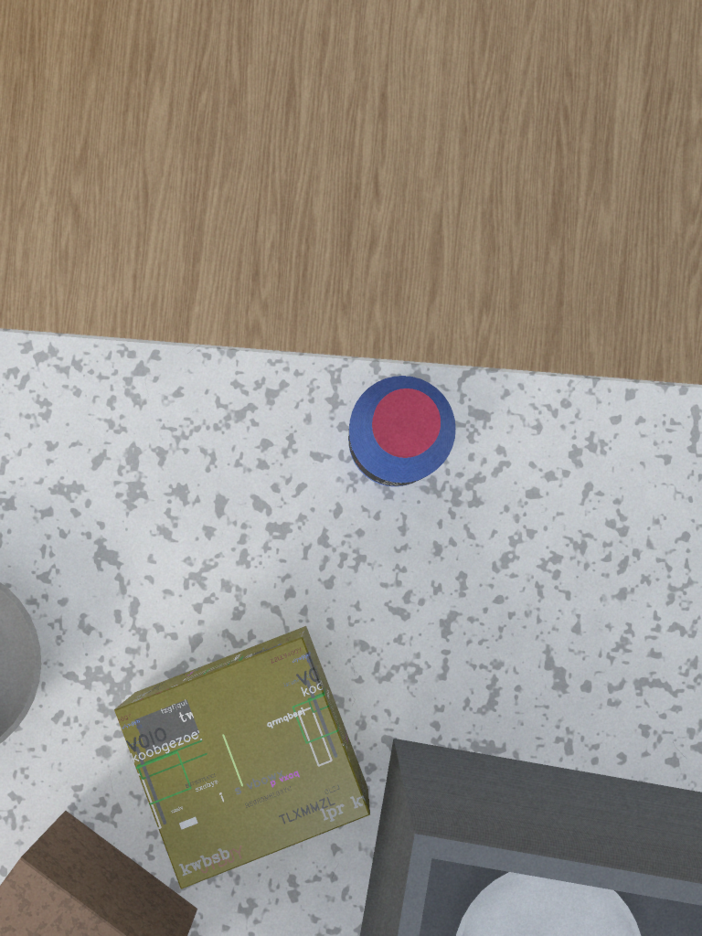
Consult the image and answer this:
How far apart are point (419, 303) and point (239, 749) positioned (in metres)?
0.790

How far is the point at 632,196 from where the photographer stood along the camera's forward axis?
1.223m

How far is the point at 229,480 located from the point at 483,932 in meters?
0.274

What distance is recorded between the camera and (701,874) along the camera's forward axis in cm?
40.5

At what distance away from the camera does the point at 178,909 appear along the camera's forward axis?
1.772 ft

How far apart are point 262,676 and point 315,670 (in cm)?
2.6

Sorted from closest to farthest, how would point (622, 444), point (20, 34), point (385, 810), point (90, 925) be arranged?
point (90, 925), point (385, 810), point (622, 444), point (20, 34)

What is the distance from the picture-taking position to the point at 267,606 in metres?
0.565

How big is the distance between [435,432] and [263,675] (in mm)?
150

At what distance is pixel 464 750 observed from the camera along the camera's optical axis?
1.844ft

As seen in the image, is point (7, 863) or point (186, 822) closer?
point (186, 822)

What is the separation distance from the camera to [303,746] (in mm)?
510

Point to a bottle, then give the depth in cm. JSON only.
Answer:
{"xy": [400, 430], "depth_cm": 46.0}

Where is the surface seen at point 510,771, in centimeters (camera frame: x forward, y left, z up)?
(53.2, -8.1, -15.4)

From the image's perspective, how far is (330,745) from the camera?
51.0 cm

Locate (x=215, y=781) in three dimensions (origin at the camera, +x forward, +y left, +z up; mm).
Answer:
(509, 66, -152)

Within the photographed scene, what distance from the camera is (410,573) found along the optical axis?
0.567m

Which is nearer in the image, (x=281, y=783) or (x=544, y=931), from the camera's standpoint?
(x=281, y=783)
